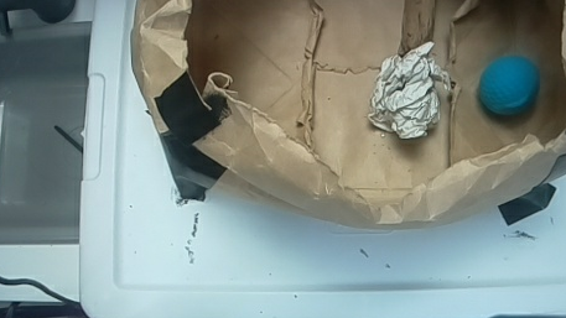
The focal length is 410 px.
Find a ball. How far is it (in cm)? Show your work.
Position in the image: (509, 83)
Edges: (479, 86), (539, 86)
Size in pixels = 539 - 479 = 60 px
Actual size ≈ 4.0 cm
Depth = focal length · actual size / size in pixels = 410 · 4.0 / 60 = 27.3 cm
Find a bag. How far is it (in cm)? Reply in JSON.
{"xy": [297, 156], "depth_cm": 17.9}
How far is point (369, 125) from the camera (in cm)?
29.9
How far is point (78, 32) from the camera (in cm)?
32.0
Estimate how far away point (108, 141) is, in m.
0.304
